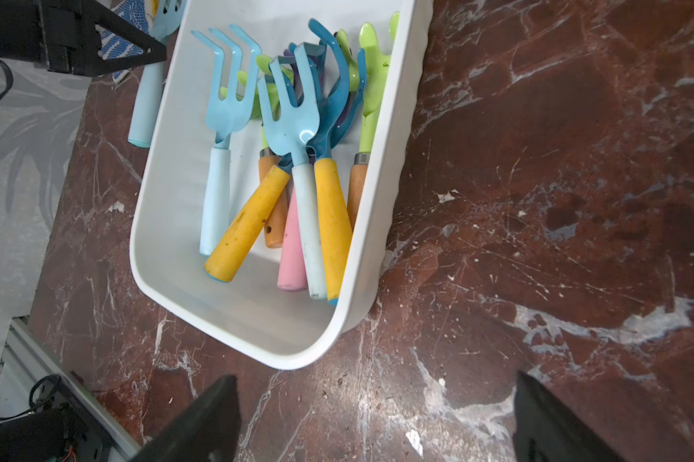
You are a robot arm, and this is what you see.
lateral correction for the yellow handle near 230,253: left
the pink handle near 291,270 distance to camera: 0.255 metres
the yellow handle near 230,253 forward offset from the fingertips along the approach axis: 0.151 metres
hand lateral shift for the pink handle near 291,270: 0.068 metres left
